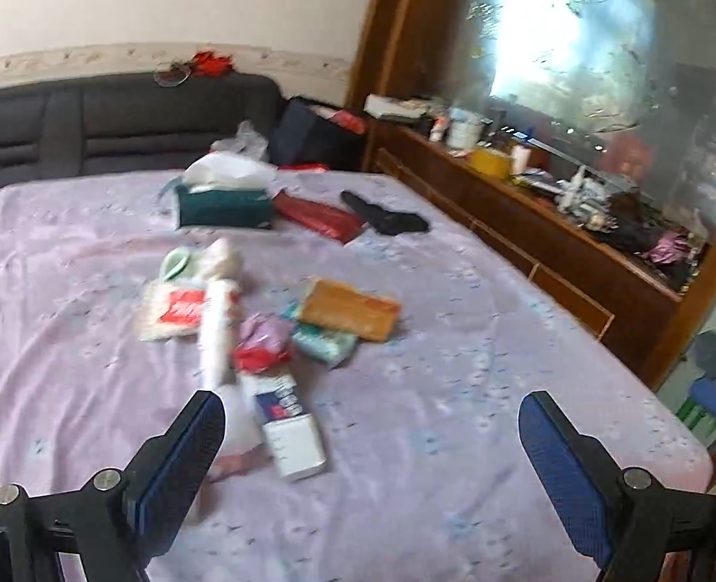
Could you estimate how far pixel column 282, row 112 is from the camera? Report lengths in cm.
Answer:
The depth is 145.4 centimeters.
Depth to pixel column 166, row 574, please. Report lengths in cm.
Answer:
It's about 18.3 centimeters away.
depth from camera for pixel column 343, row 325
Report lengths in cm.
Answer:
40.0 centimeters or so.
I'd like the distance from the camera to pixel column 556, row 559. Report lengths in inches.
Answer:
Maybe 9.3 inches.
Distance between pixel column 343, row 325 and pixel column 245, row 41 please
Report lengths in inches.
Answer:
Looks like 63.2 inches.
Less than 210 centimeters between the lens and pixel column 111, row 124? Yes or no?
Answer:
Yes
